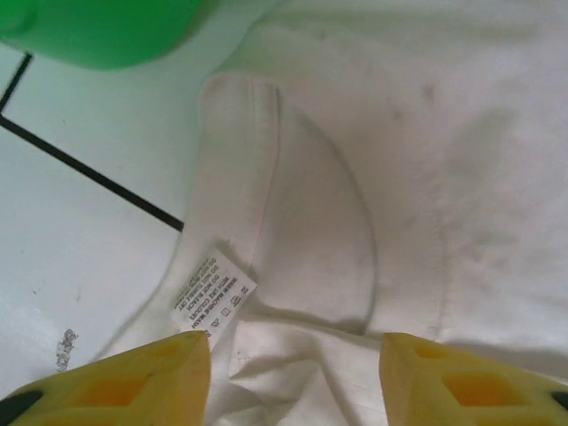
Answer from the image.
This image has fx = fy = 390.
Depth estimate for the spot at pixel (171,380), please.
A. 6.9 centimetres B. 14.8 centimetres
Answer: A. 6.9 centimetres
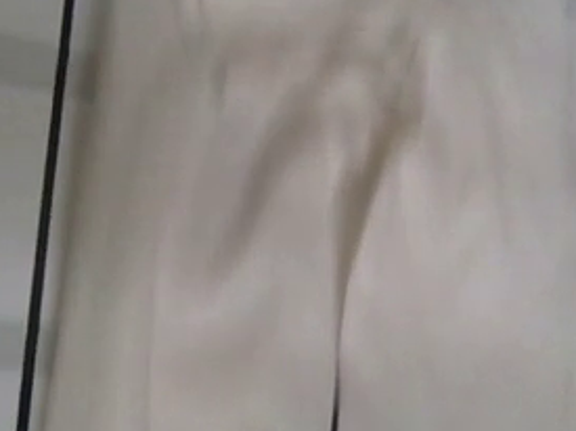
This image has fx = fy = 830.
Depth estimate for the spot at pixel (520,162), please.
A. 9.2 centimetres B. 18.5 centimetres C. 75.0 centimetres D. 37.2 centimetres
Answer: D. 37.2 centimetres
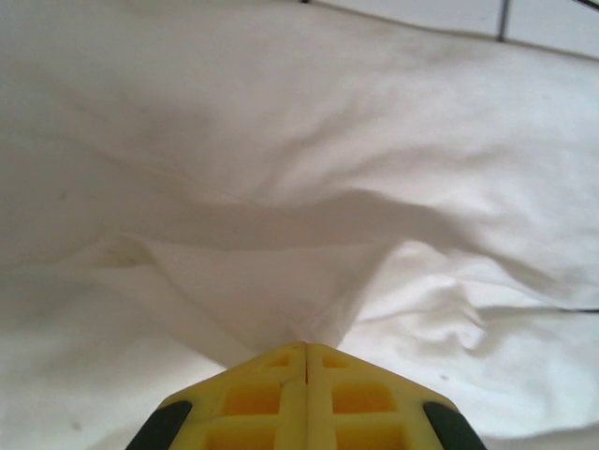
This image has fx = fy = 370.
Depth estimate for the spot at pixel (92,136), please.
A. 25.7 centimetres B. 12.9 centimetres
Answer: B. 12.9 centimetres
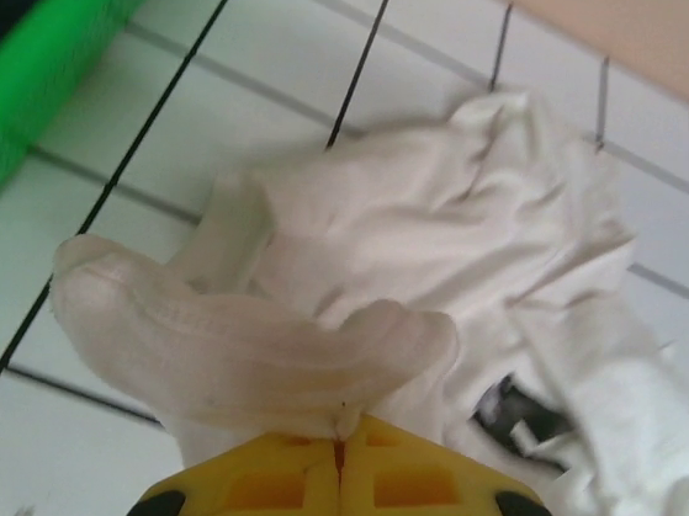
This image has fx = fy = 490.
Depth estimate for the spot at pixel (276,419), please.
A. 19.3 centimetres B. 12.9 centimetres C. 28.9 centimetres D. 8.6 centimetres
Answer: D. 8.6 centimetres
